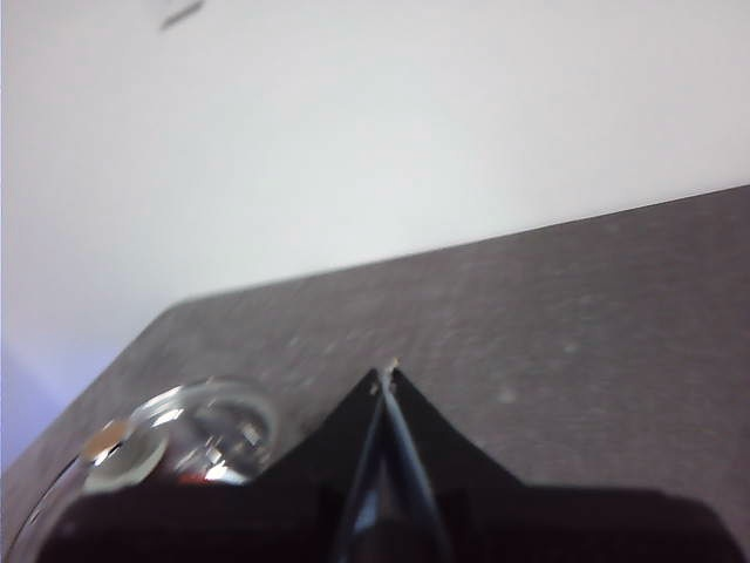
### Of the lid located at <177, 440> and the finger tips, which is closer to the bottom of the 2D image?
the lid located at <177, 440>

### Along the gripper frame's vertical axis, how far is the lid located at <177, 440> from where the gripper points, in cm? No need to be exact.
down: 25 cm

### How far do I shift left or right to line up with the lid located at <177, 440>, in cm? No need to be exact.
left: 20 cm

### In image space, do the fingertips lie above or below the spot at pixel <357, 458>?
above

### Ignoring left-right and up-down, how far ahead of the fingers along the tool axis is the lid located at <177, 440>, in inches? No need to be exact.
12 in

